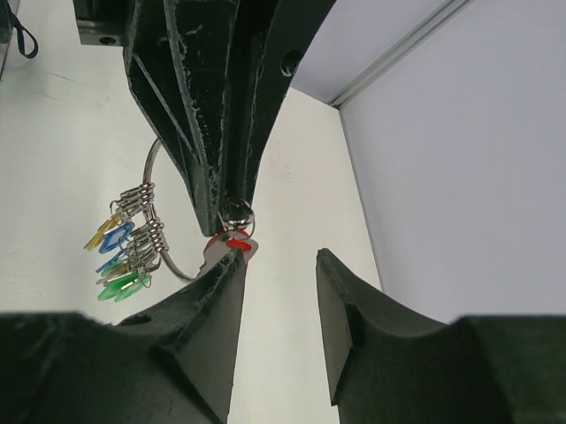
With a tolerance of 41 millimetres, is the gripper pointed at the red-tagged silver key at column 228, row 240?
yes
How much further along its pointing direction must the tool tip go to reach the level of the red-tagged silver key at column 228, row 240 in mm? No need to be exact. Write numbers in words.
six millimetres
